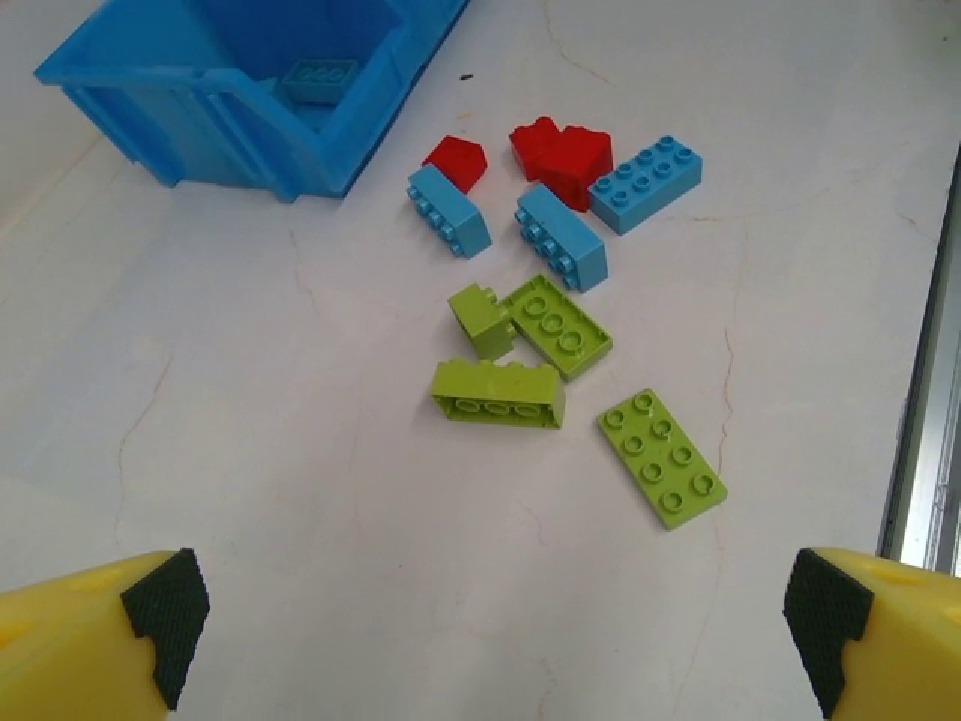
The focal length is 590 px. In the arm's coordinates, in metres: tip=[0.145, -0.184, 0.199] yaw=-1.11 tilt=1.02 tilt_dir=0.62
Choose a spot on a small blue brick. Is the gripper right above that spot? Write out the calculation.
Small blue brick: pixel (662, 171)
Where the gripper would land: (602, 668)
Gap right in the picture ≈ 0.066 m
Gap up in the picture ≈ 0.256 m
Picture right, in the arm's axes = (cos(yaw), sin(yaw)) = (cos(-1.11), sin(-1.11)) = (0.445, -0.896)
Picture up, in the arm's axes = (-sin(yaw), cos(yaw)) = (0.896, 0.445)
Move = gap right · picture right + gap up · picture up = 0.066 · (0.445, -0.896) + 0.256 · (0.896, 0.445) = (0.259, 0.055) m
Goal = tip + move = (0.145, -0.184) + (0.259, 0.055) = (0.404, -0.129) m
Distance to move = √(0.259² + 0.055²) = 0.265 m
Lined up (within 0.02 m)? 0.265 ≥ 0.02, so no
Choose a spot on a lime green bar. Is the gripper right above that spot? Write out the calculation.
Lime green bar: pixel (655, 449)
Where the gripper would land: (602, 668)
Gap right in the picture ≈ 0.036 m
Gap up in the picture ≈ 0.091 m
Picture right, in the arm's axes = (cos(yaw), sin(yaw)) = (cos(-1.11), sin(-1.11)) = (0.445, -0.896)
Picture up, in the arm's axes = (-sin(yaw), cos(yaw)) = (0.896, 0.445)
Move = gap right · picture right + gap up · picture up = 0.036 · (0.445, -0.896) + 0.091 · (0.896, 0.445) = (0.098, 0.008) m
Goal = tip + move = (0.145, -0.184) + (0.098, 0.008) = (0.243, -0.176) m
Distance to move = √(0.098² + 0.008²) = 0.098 m
Lined up (within 0.02 m)? 0.098 ≥ 0.02, so no
